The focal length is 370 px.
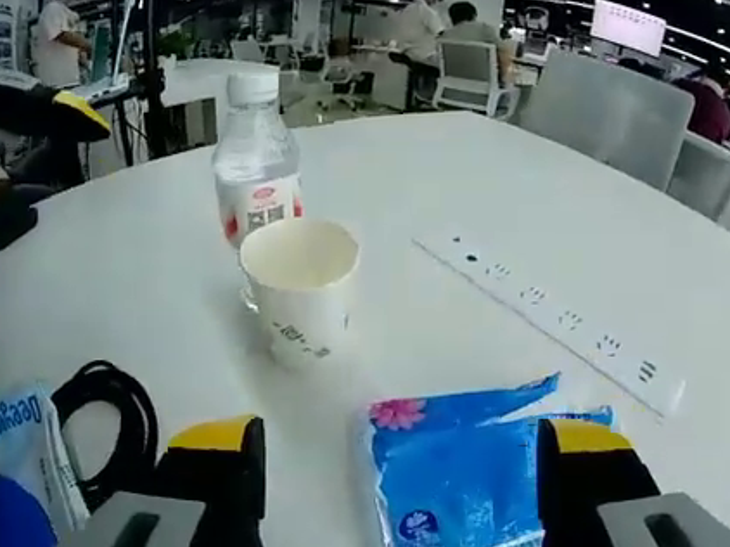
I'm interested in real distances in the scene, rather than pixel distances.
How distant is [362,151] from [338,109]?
3.61 metres

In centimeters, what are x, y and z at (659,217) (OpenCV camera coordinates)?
(52.3, -9.6, 49.3)

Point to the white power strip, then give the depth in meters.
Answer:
[552,317], 0.292 meters

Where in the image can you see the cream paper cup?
(300,284)

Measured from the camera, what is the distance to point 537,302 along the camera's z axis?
0.31 m

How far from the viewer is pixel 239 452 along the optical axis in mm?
86

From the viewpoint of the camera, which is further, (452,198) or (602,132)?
(602,132)

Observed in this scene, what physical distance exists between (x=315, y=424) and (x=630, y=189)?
2.377 feet

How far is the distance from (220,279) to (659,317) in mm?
440

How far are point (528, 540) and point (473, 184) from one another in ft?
1.55

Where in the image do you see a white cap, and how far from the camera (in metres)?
[253, 89], 0.196 metres

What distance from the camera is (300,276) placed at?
0.691 feet

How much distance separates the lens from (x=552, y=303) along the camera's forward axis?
1.008 feet

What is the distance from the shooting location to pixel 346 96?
4243 millimetres

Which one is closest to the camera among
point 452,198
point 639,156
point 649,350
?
point 649,350

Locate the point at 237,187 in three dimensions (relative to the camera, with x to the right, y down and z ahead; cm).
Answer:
(-8.2, -5.4, 22.1)

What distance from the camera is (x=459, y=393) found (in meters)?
0.21

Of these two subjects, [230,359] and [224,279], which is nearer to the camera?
[230,359]

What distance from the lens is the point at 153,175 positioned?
0.52 meters

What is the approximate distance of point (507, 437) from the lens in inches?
7.04
